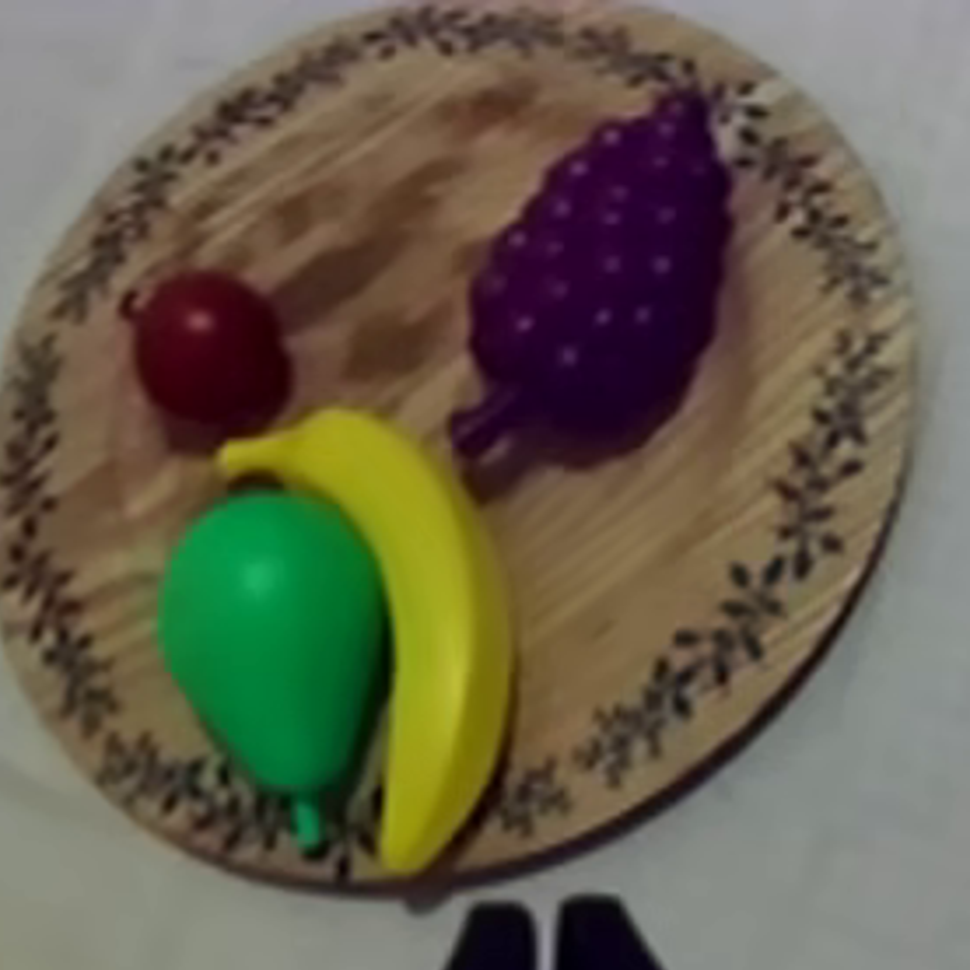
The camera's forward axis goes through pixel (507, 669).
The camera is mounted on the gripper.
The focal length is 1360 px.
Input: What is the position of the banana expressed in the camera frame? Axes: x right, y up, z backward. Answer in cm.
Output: [-4.7, 6.2, -39.6]
